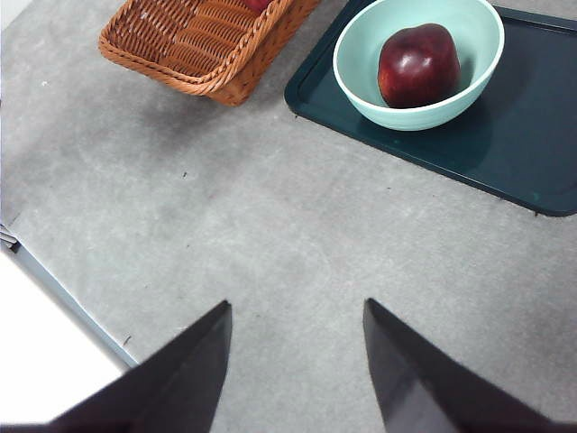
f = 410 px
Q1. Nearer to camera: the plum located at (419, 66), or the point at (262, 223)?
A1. The plum located at (419, 66).

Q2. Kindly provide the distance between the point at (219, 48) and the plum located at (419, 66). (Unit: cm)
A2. Approx. 24.0 cm.

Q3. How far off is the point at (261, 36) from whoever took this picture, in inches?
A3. Approx. 14.1 in.

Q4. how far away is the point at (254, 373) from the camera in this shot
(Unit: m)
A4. Approx. 0.296 m.

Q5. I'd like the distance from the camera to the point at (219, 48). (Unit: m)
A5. Approx. 0.442 m.

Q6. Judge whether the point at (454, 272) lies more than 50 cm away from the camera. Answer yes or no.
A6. No.

